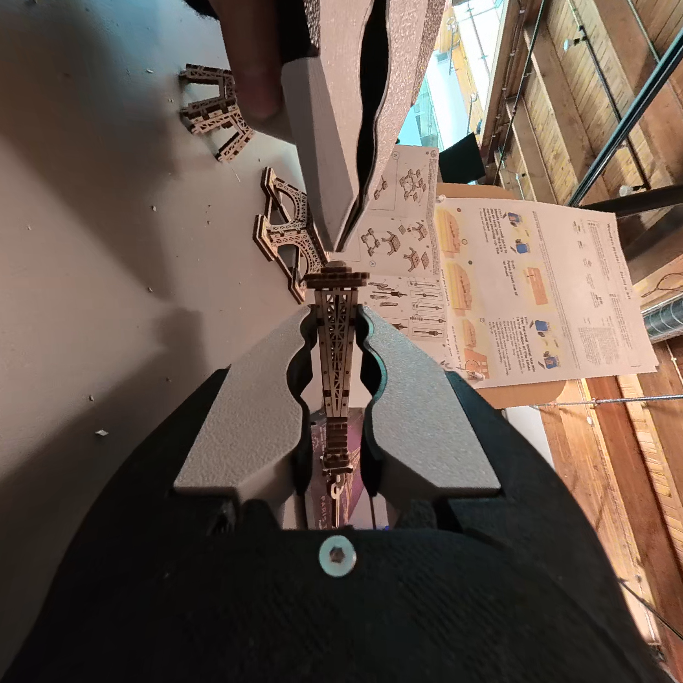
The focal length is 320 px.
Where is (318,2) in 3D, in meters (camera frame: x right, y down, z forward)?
(-0.006, -0.094, 0.086)

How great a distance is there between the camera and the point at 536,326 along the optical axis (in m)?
0.460

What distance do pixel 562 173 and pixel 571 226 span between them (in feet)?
19.460

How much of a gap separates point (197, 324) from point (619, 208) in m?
1.043

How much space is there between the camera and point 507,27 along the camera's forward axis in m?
4.641

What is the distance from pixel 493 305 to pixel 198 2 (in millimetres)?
438

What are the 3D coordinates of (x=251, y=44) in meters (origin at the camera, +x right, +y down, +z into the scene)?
(-0.028, -0.092, 0.097)

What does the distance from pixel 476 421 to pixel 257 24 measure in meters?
0.130

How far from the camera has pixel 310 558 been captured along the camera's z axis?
0.164 feet

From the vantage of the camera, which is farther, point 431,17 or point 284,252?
point 284,252

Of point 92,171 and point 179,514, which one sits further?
point 92,171

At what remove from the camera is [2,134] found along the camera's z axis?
0.274 feet

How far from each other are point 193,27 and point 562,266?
543 millimetres

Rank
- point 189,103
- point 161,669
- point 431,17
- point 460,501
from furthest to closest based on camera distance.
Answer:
point 189,103 → point 431,17 → point 460,501 → point 161,669

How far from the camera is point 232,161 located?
0.209 m

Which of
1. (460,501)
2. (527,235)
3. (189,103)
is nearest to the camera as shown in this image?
(460,501)

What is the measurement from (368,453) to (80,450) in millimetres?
83

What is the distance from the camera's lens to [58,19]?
104 millimetres

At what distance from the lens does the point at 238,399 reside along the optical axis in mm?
83

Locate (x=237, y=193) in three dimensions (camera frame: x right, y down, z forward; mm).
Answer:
(-69, -99, 209)

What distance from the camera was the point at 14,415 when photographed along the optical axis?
0.253 ft

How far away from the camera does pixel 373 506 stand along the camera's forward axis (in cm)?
44.0
